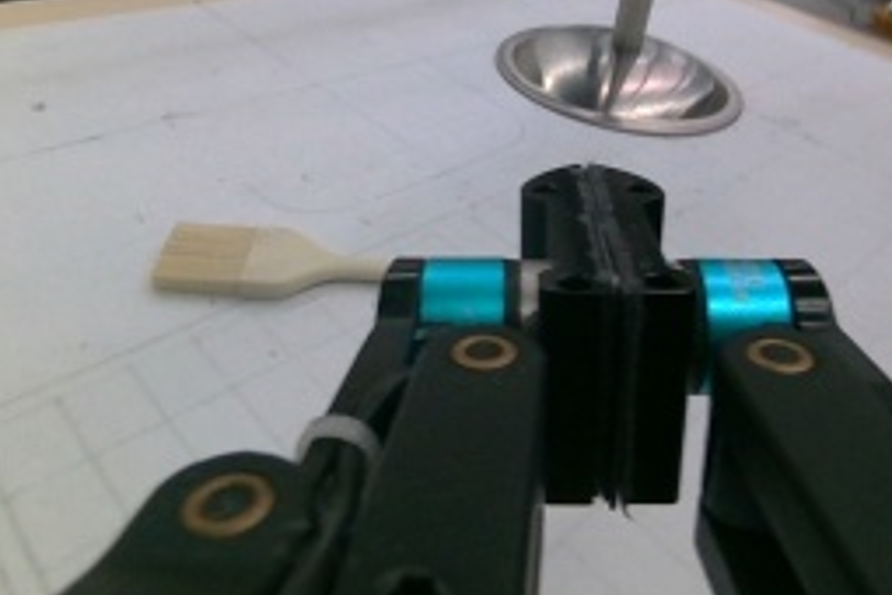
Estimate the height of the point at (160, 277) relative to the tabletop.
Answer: Its height is 0 millimeters.
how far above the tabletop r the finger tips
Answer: I'd estimate 110 millimeters.
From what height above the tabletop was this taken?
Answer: It's 175 millimeters up.
